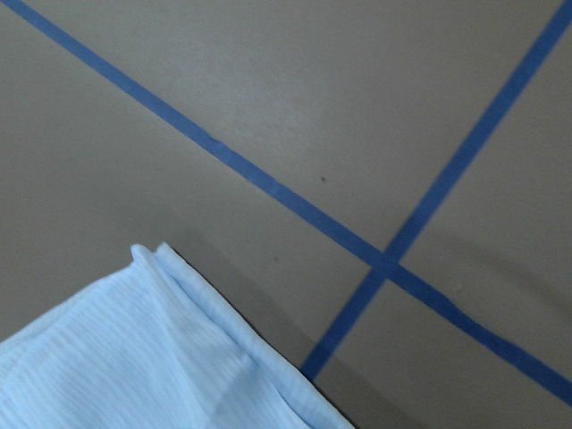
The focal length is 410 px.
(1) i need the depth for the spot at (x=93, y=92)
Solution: 29 cm
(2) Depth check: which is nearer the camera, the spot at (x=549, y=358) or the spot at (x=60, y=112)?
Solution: the spot at (x=549, y=358)
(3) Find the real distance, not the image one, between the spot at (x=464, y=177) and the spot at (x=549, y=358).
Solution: 10 cm
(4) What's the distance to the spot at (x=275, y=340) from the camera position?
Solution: 24 cm
